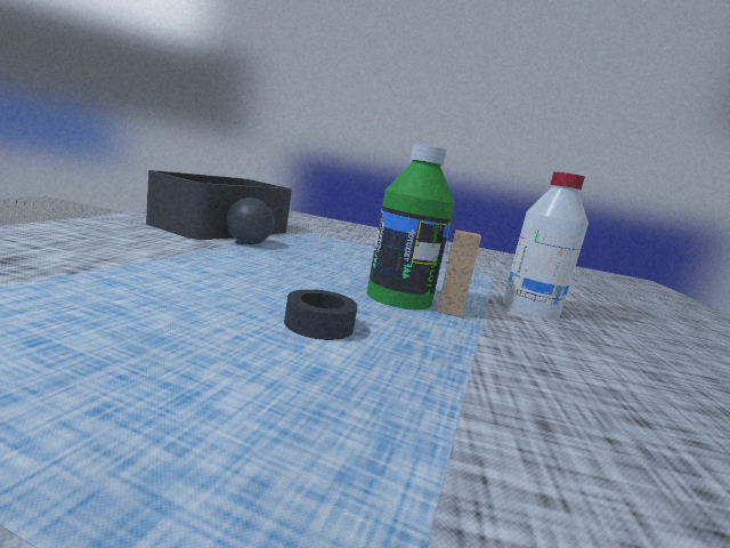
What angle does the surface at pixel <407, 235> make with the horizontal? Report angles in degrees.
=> roughly 90 deg
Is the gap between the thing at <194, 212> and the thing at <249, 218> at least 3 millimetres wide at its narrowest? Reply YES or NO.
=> YES
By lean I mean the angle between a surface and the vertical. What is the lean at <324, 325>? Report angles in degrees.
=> roughly 0 deg
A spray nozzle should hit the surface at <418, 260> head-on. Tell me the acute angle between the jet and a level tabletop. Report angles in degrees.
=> roughly 0 deg
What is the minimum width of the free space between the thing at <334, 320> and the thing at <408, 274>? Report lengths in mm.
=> roughly 66 millimetres
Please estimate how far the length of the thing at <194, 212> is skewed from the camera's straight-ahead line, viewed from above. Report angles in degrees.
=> roughly 24 deg
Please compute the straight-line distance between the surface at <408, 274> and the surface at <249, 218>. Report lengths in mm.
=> roughly 218 millimetres
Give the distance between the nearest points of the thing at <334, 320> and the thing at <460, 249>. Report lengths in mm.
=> roughly 103 millimetres
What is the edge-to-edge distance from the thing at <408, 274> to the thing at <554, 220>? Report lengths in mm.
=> roughly 97 millimetres
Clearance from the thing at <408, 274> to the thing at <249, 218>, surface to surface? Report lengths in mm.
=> roughly 159 millimetres
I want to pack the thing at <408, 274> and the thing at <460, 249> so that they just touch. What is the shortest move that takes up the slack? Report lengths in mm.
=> roughly 6 millimetres
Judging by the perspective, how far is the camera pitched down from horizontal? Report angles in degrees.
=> roughly 14 deg
